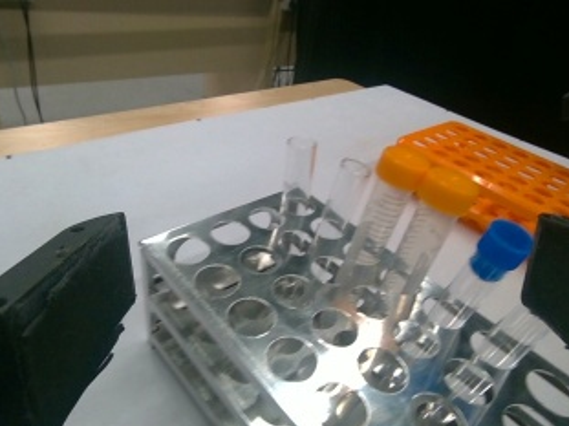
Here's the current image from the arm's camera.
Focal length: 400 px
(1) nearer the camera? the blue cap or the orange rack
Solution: blue cap
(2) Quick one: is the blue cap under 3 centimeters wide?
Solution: yes
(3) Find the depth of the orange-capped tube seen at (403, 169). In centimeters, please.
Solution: 16.1
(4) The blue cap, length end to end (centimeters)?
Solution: 2.3
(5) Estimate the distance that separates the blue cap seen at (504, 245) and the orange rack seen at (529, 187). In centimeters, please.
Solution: 25.9
